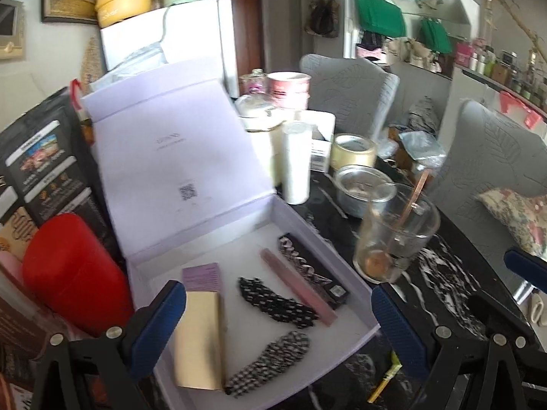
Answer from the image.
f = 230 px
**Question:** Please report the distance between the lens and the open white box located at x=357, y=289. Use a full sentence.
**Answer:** In camera coordinates, the open white box located at x=357, y=289 has a depth of 23.2 cm.

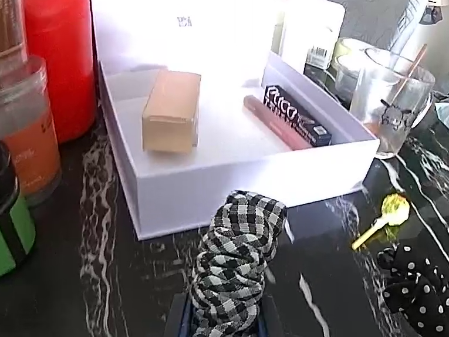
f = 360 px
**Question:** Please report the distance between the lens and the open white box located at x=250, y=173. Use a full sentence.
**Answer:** In camera coordinates, the open white box located at x=250, y=173 has a depth of 26.9 cm.

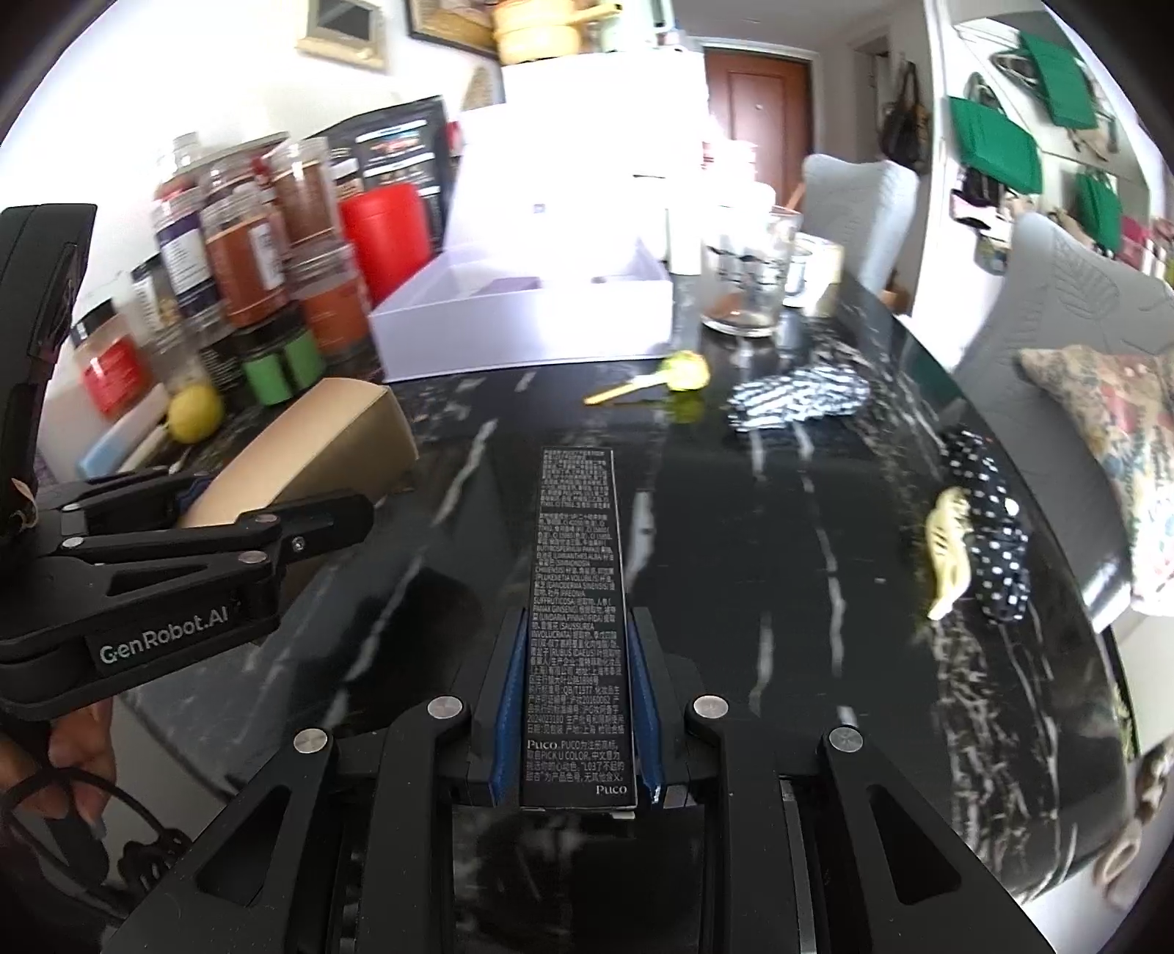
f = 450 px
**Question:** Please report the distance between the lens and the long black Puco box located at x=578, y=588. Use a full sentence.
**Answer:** In camera coordinates, the long black Puco box located at x=578, y=588 has a depth of 11.9 cm.

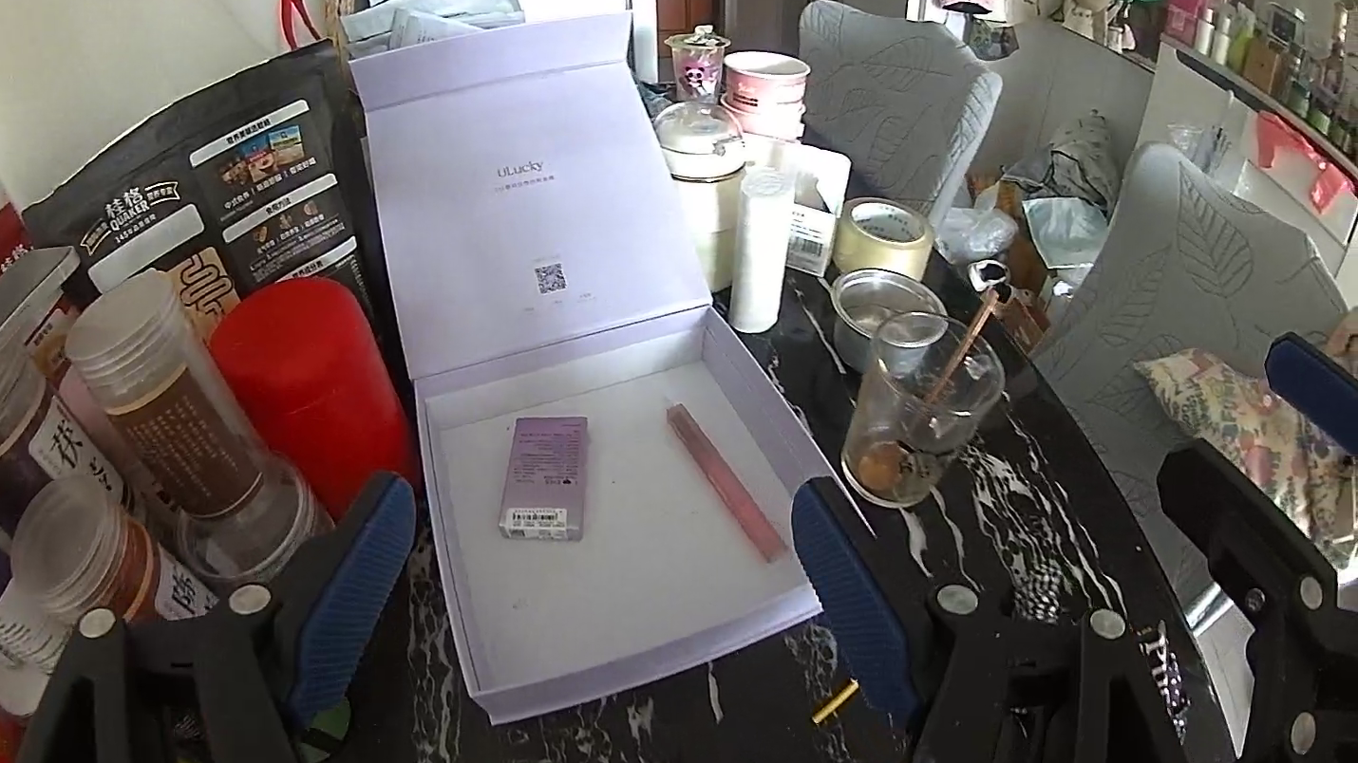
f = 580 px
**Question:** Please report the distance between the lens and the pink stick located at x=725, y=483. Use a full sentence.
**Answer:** In camera coordinates, the pink stick located at x=725, y=483 has a depth of 36.0 cm.

